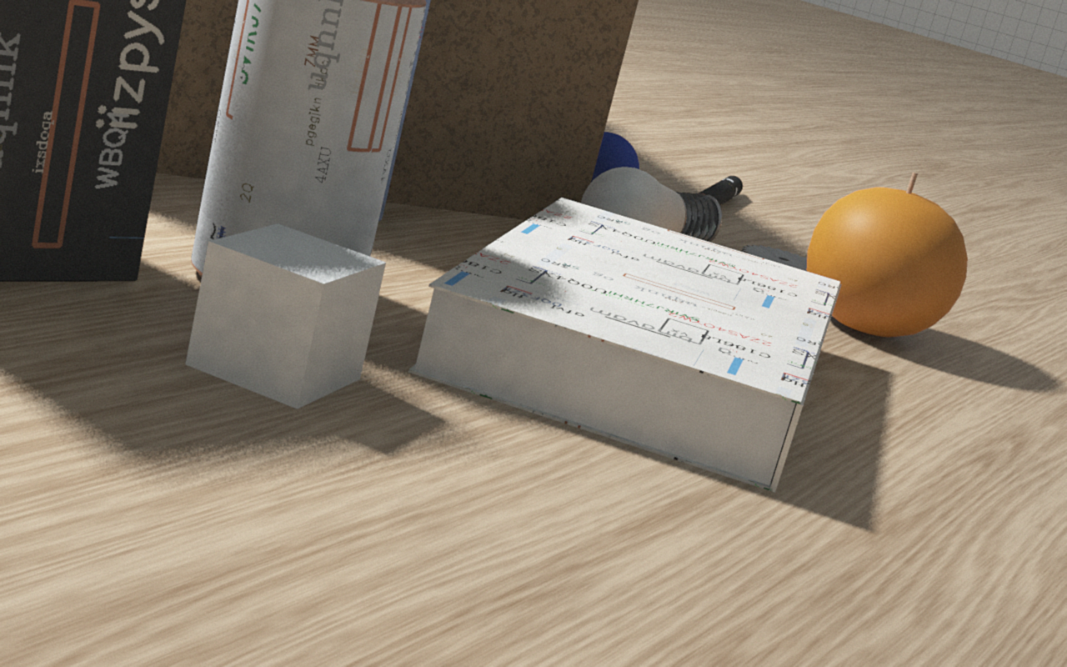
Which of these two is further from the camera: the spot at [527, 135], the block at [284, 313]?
Checking the spot at [527, 135] against the block at [284, 313], the farther from the camera turns out to be the spot at [527, 135].

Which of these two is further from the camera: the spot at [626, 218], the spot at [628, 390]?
Checking the spot at [626, 218] against the spot at [628, 390], the farther from the camera turns out to be the spot at [626, 218].

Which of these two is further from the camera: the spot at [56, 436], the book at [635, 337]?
Checking the spot at [56, 436] against the book at [635, 337], the farther from the camera turns out to be the book at [635, 337].

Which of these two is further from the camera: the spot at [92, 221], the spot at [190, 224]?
Checking the spot at [92, 221] against the spot at [190, 224], the farther from the camera turns out to be the spot at [190, 224].

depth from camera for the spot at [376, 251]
Looking through the camera, the spot at [376, 251] is about 677 millimetres away.

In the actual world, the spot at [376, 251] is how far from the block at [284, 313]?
The vector from the spot at [376, 251] to the block at [284, 313] has a length of 198 millimetres.

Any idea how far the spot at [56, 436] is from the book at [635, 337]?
Between the spot at [56, 436] and the book at [635, 337], the distance is 199 millimetres.

